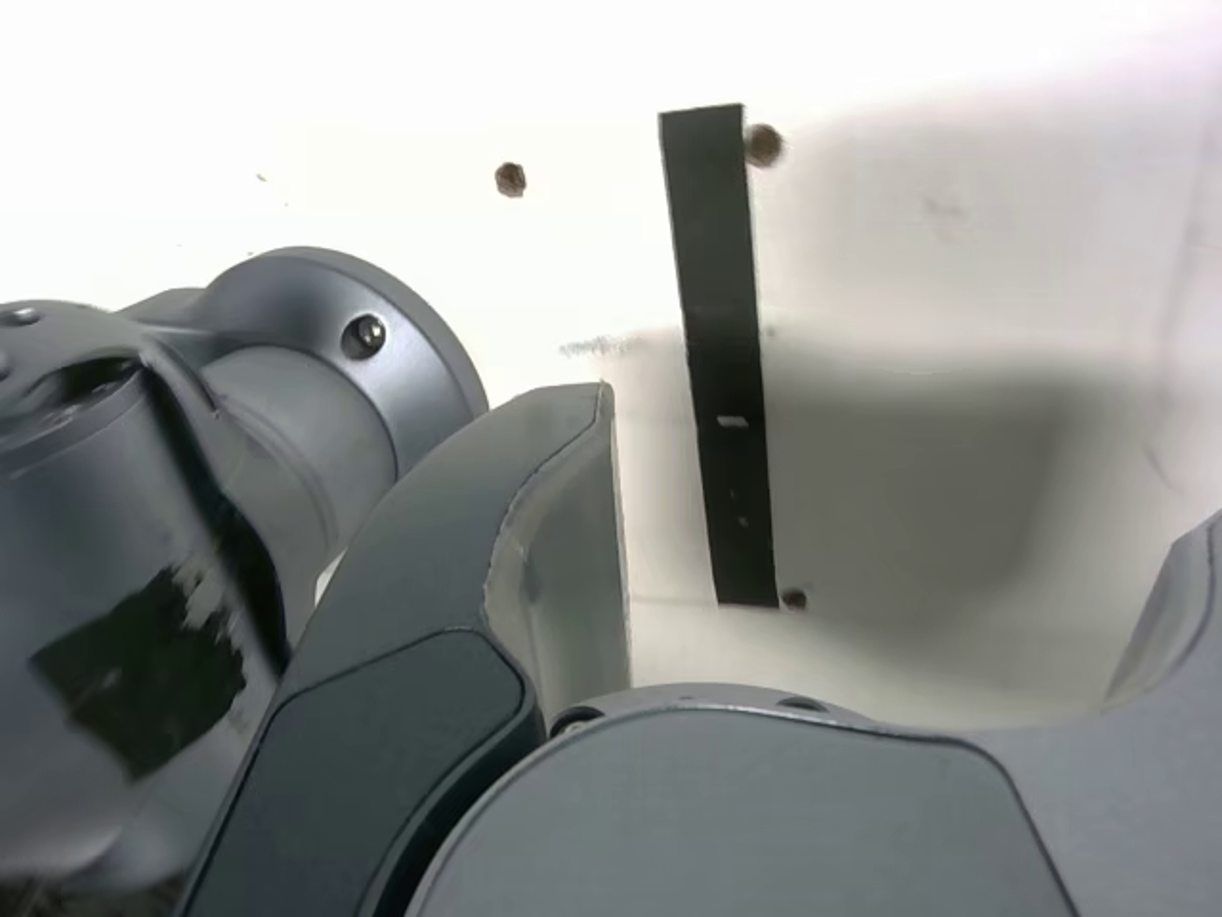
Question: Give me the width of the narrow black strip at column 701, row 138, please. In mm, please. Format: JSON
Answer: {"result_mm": 19}

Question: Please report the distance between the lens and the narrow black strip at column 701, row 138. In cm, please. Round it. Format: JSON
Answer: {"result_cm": 17}

